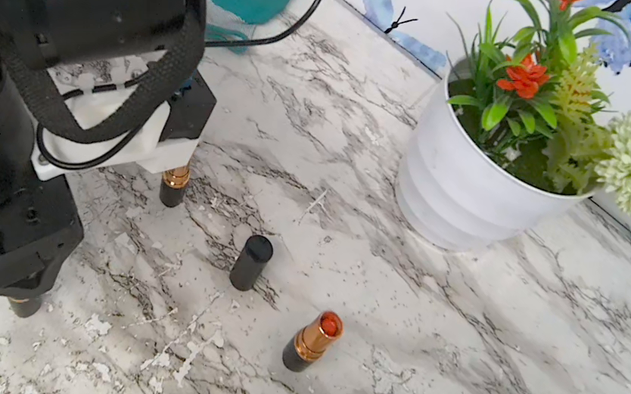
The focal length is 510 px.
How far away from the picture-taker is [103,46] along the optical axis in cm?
12.9

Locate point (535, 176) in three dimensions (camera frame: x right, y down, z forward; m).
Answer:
(0.159, -0.016, 0.420)

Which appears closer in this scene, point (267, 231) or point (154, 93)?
point (154, 93)

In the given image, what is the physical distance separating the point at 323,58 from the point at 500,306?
0.27 metres

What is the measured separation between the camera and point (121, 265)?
1.136 ft

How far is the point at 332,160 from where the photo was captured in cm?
47.3

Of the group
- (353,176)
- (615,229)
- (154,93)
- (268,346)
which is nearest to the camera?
(154,93)

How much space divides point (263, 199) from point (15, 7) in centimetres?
31.1

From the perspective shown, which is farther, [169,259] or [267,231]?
[267,231]

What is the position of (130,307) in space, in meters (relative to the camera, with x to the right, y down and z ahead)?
(-0.127, 0.070, 0.335)

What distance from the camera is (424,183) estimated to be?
422 mm

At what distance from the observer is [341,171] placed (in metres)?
0.47

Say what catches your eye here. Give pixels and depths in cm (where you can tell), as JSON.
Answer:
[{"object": "black cap", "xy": [251, 263], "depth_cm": 34.4}, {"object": "uncapped lipstick", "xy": [312, 341], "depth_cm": 32.0}, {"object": "rose-gold tube", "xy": [173, 184]}]

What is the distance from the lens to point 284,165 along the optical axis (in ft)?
1.47

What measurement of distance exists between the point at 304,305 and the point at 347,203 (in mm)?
102

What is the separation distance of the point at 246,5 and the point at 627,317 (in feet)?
1.45

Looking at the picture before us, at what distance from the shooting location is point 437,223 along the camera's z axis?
43.6 cm

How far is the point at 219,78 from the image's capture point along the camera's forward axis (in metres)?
0.47
